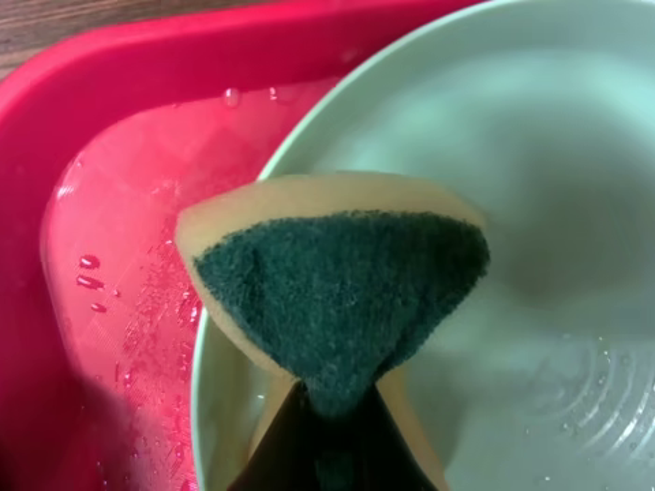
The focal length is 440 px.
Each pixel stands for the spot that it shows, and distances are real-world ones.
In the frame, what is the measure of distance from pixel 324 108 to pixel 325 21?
1.9 centimetres

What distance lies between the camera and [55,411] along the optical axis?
10.2cm

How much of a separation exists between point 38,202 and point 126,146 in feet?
0.075

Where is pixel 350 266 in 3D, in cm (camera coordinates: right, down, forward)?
(0.4, 0.4, 7.7)

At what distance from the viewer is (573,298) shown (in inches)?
4.64

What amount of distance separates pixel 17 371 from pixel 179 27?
81 mm

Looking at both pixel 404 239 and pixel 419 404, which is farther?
pixel 419 404

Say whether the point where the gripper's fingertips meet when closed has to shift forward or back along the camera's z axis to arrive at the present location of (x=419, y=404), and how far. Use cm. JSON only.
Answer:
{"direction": "forward", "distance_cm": 1.9}

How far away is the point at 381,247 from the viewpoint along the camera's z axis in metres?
0.078

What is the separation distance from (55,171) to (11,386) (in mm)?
48

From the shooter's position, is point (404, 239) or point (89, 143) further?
point (89, 143)

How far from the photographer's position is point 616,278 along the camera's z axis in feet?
0.392

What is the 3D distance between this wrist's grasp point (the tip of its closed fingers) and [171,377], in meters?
0.042

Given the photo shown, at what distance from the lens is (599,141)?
0.370 ft

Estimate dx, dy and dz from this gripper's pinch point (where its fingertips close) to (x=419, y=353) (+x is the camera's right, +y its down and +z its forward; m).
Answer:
(0.023, -0.006, 0.018)

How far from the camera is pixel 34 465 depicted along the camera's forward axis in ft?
0.314

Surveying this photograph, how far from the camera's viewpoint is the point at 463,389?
0.377 ft

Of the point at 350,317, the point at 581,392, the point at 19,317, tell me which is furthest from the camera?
the point at 581,392

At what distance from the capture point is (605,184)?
11.5cm

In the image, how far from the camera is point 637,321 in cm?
12.2

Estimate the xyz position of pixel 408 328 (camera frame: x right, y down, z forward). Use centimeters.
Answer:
(1.5, 1.5, 8.0)

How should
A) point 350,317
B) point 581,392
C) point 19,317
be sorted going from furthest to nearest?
point 581,392 → point 19,317 → point 350,317

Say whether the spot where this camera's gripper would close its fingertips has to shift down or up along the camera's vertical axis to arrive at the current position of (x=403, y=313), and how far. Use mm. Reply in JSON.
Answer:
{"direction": "up", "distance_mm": 22}

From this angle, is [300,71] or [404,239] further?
[300,71]

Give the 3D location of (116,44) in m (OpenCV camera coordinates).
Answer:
(-0.042, -0.040, 0.089)

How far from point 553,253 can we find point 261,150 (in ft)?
0.264

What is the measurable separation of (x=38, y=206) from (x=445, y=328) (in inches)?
3.98
